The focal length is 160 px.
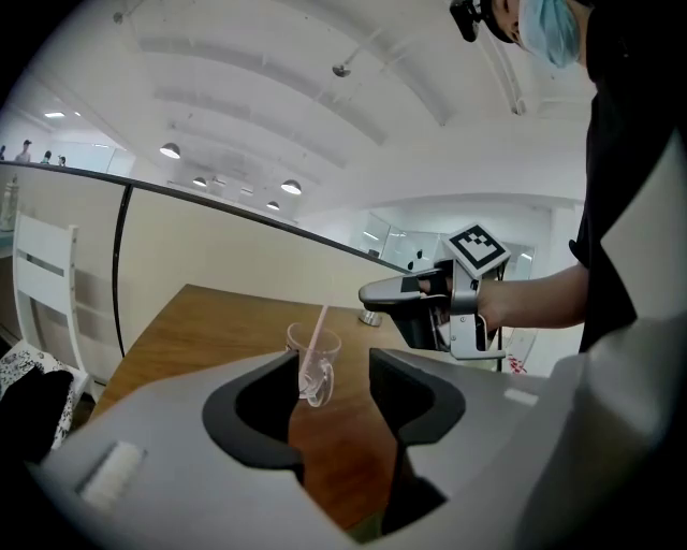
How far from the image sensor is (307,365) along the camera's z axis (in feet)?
0.624

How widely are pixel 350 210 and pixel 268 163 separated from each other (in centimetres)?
287.1

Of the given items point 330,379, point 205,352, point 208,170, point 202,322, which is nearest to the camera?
point 330,379

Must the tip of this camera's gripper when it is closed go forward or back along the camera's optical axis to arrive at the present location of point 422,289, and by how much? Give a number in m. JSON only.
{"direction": "forward", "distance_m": 0.070}

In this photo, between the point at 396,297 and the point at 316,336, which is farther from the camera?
the point at 316,336

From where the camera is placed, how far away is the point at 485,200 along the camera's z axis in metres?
1.564

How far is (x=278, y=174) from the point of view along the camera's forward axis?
448.8cm

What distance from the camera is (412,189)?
2.391m

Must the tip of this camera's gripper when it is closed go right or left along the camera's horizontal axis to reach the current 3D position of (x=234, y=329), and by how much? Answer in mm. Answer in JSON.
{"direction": "left", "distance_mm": 248}

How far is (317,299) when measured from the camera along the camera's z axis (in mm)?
690

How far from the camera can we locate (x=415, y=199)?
2380 mm

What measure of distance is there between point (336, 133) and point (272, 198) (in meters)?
3.490

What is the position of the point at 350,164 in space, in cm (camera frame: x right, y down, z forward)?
(23.5, -290.7, 389.1)

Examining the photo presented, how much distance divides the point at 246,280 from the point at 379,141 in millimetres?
3966

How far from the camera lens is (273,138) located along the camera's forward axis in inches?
121.38

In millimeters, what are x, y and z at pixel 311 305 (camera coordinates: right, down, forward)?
(-124, 137, 658)

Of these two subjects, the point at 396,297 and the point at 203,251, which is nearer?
the point at 396,297

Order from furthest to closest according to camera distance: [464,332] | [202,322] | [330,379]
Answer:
[202,322], [330,379], [464,332]

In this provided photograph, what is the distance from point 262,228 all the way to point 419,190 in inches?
102.07

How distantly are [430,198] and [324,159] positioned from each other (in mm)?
3052

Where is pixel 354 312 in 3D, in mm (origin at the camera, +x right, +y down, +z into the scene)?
(61, 187, 752)

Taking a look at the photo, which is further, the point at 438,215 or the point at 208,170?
the point at 208,170

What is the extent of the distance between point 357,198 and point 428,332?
3.940 meters

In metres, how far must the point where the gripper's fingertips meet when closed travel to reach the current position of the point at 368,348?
0.371

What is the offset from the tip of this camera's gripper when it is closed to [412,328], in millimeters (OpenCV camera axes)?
(88, 22, 92)

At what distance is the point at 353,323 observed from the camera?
1.957 ft

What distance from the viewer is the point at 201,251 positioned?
418 millimetres
